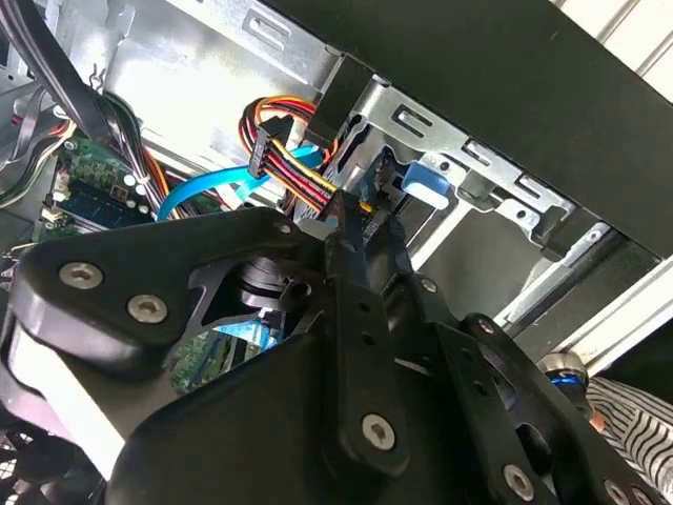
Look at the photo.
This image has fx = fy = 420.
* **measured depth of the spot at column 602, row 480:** 78 millimeters
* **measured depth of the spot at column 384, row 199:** 154 millimeters
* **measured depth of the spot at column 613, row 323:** 403 millimeters
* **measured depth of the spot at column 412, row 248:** 165 millimeters
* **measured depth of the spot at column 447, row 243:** 270 millimeters
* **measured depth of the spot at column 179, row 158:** 300 millimeters
